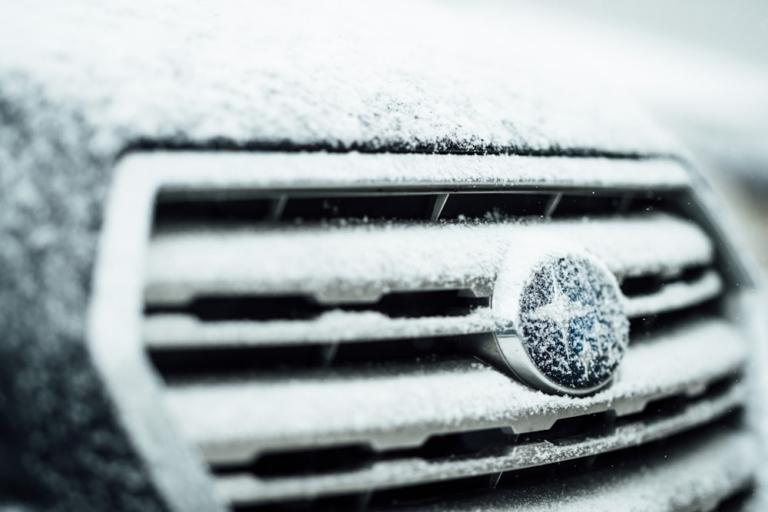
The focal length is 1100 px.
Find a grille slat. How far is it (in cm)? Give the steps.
Position in the image: (428, 399)
Opposite edges: (180, 427), (742, 362)
Size in the image = √((742 - 180)² + (427 - 362)²) = 566 px
Actual size ≈ 61.4 cm
Depth = focal length · actual size / size in the image = 1100 · 61.4 / 566 = 119.3 cm
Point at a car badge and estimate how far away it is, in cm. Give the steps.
Position in the image: (557, 322)
Opposite edges: (524, 256), (593, 391)
Size in the image = √((593 - 524)² + (391 - 256)²) = 152 px
Actual size ≈ 17.6 cm
Depth = focal length · actual size / size in the image = 1100 · 17.6 / 152 = 127.4 cm
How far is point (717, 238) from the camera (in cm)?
164.2
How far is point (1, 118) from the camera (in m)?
1.11
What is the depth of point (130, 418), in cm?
104.7
